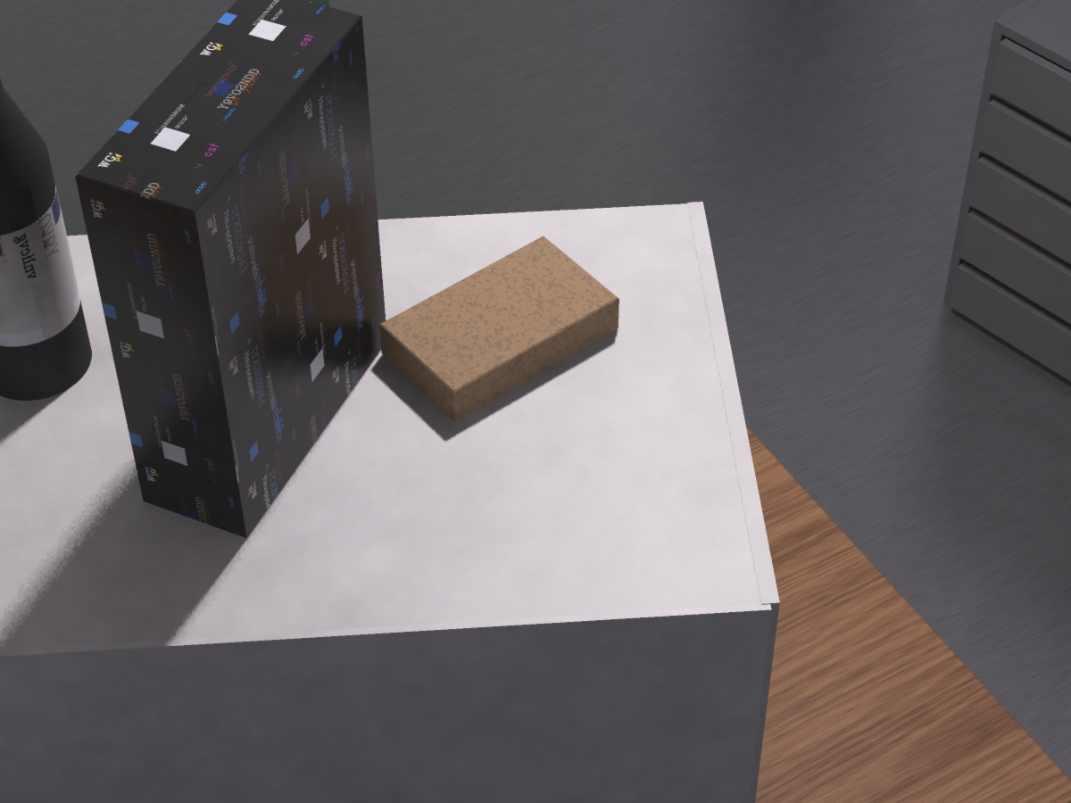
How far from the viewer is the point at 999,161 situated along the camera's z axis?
102.20 inches

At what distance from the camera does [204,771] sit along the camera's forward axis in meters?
1.088

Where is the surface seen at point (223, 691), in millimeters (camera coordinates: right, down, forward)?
(-151, 141, 1041)

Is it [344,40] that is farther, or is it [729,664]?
[729,664]

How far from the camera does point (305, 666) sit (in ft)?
3.385

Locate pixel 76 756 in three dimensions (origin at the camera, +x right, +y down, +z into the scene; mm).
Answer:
(-229, 177, 1071)

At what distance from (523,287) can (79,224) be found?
188.9 centimetres

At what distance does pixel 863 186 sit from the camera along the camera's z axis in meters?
2.969

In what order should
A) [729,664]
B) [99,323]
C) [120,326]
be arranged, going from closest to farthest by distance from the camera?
1. [120,326]
2. [729,664]
3. [99,323]

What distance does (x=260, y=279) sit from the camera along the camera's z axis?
982 millimetres

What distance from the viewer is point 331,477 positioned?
1086 mm

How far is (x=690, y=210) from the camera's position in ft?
4.019

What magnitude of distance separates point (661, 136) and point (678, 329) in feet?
6.302

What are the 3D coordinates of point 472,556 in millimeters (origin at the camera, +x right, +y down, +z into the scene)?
(-31, 76, 1049)

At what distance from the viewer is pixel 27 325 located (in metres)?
1.087

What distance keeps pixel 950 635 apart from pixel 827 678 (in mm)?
1034

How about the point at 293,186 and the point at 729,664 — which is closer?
the point at 293,186

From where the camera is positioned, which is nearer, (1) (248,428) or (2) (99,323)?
(1) (248,428)

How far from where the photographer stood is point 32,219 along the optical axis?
104.6 centimetres

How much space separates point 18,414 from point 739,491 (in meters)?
0.376

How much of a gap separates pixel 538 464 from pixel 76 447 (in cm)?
23.8

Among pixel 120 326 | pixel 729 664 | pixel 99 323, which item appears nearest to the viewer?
pixel 120 326

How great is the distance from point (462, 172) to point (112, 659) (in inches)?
79.90
